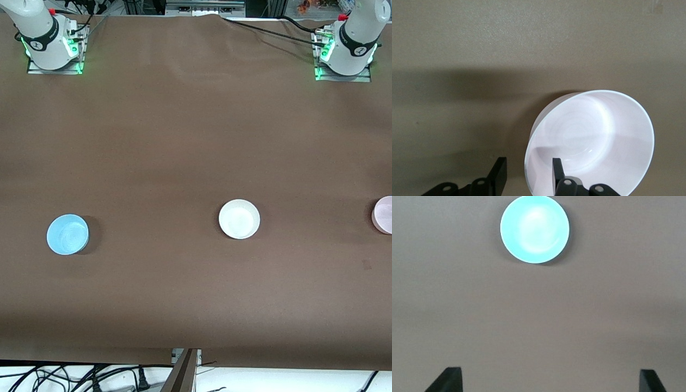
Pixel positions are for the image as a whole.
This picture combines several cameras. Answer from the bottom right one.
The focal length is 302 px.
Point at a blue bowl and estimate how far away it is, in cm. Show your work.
Pixel: (535, 229)
Endpoints: (510, 203), (559, 253)
Apparent size = √((559 − 510)² + (253 − 203)²) = 70 px
Real size ≈ 12.5 cm
Depth = focal length × real size ÷ apparent size = 302 × 12.5 ÷ 70 = 53.9 cm
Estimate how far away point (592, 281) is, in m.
0.582
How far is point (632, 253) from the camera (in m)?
0.575
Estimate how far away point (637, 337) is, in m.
0.594
